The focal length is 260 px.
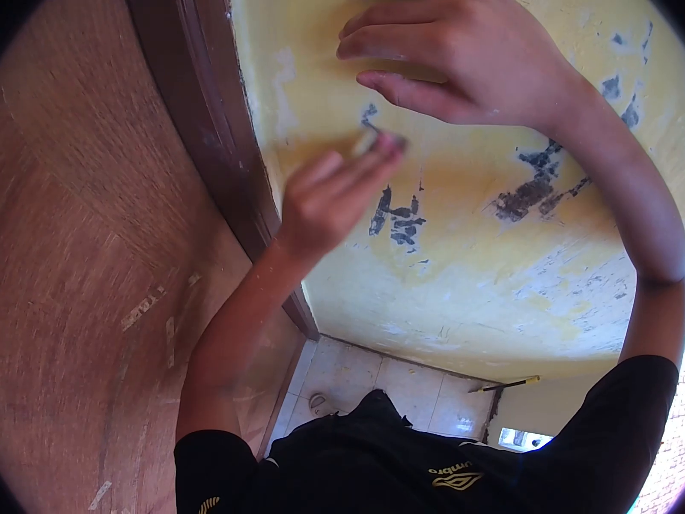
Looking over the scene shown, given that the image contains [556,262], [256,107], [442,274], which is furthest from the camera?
[442,274]

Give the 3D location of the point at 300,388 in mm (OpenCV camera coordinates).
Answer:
(-231, 719, 1309)

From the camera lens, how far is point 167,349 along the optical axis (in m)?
0.299

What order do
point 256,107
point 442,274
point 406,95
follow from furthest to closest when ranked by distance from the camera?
point 442,274 > point 256,107 > point 406,95

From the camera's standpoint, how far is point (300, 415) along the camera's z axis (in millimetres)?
1241

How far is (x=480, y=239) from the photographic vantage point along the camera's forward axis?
311mm

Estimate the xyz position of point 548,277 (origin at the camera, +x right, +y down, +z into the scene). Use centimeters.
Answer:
(31.6, 2.9, 31.3)

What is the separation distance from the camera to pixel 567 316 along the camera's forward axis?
37.7 centimetres

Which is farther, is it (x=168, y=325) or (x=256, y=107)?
(x=168, y=325)

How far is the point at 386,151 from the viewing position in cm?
23.3

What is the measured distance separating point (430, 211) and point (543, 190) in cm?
14.1

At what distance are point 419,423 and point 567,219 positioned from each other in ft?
4.742

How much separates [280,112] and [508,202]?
26.0 cm

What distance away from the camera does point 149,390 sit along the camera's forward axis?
0.855ft

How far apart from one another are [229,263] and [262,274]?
170mm

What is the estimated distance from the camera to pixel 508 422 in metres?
1.032

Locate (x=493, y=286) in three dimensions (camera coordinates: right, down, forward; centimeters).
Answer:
(25.9, 4.9, 39.8)

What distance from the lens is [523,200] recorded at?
228mm

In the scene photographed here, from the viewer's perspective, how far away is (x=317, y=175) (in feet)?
0.754

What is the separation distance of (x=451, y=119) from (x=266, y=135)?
8.44 inches

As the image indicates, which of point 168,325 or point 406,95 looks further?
point 168,325

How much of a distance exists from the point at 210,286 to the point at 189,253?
88 mm
